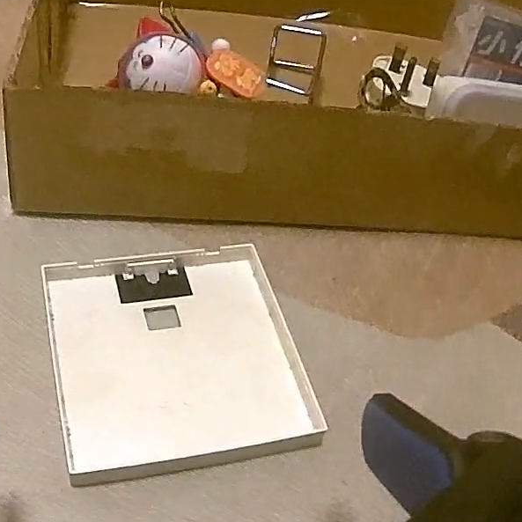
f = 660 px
vertically in the picture, does the flat white square tray located at (180,362) go down or up to reach the white plug?
Up

In the wrist camera image, which vertical direction is the cartoon cat toy from the flat white square tray located at (180,362)? Reply with down or up.
Up

Direction check: does moving the metal buckle to the flat white square tray located at (180,362) mean going left or right in the image?
Left

